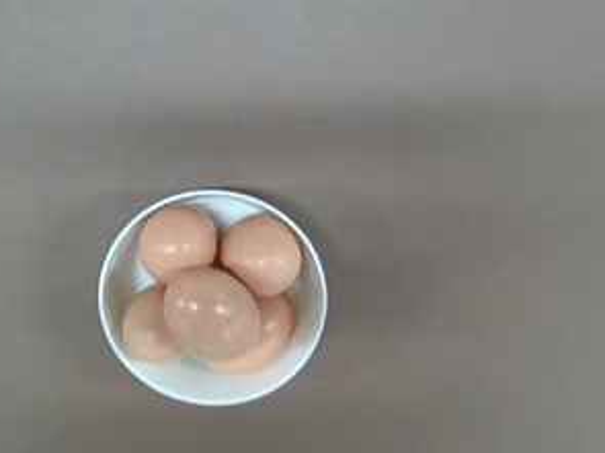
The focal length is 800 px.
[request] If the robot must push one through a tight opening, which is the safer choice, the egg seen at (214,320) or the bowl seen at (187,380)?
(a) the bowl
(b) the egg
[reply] b
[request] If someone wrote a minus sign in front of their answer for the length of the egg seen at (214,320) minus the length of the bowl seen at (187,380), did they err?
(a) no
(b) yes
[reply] a
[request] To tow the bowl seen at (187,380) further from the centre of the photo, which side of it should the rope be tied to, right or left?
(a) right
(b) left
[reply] b
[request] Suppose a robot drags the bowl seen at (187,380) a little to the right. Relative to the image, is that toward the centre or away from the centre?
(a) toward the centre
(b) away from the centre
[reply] a
